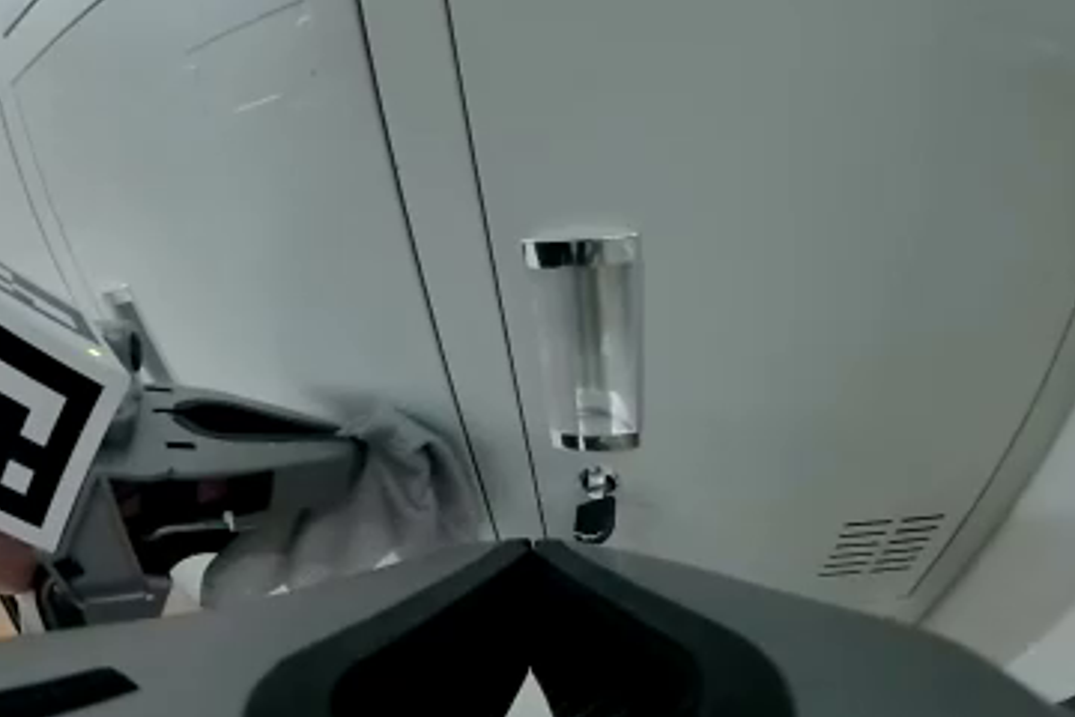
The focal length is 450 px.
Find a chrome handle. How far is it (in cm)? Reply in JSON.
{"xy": [583, 336], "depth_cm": 18.5}
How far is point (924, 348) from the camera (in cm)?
16.1
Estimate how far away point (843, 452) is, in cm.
19.6
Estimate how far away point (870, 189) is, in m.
0.14
